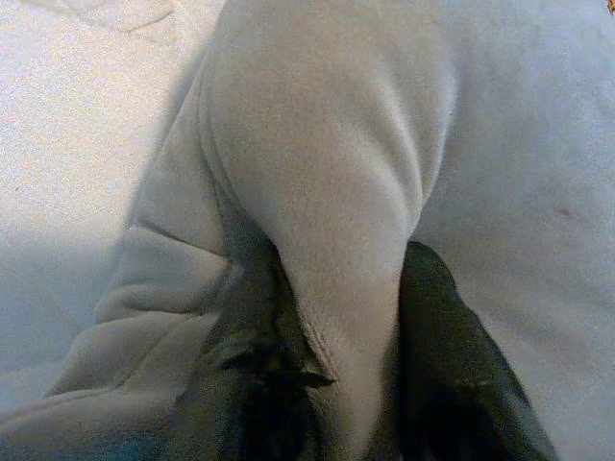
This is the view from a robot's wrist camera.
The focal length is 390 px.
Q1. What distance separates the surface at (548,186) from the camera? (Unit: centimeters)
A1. 8.7 cm

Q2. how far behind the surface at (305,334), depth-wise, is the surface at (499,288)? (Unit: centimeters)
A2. 2.5 cm

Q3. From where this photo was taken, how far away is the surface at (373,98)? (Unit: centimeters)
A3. 7.1 cm

